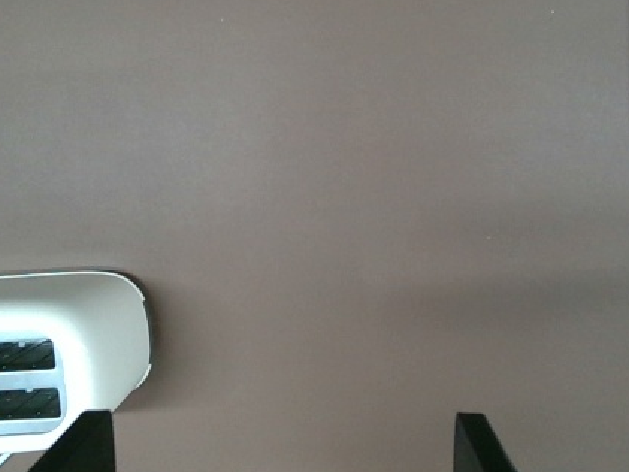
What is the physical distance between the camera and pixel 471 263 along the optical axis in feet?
2.055

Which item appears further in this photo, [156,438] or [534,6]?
[156,438]

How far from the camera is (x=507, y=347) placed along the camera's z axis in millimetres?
634

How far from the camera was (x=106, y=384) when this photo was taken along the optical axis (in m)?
0.506

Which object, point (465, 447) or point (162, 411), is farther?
point (162, 411)

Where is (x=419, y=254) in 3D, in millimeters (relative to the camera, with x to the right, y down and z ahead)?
(113, 20, 626)

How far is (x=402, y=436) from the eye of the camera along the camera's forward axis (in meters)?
0.646

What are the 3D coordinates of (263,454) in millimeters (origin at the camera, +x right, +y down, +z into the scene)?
(-57, 245, 651)

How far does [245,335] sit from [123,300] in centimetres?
13.6

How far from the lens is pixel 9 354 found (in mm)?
545

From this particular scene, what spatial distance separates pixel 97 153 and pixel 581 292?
0.545m

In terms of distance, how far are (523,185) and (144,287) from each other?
42.5 centimetres

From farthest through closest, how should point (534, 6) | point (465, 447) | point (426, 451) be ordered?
point (426, 451) > point (534, 6) > point (465, 447)

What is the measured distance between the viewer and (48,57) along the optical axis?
0.613 metres

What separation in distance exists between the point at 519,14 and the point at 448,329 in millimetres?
343

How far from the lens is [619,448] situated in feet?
2.110

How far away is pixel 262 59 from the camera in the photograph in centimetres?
60.9
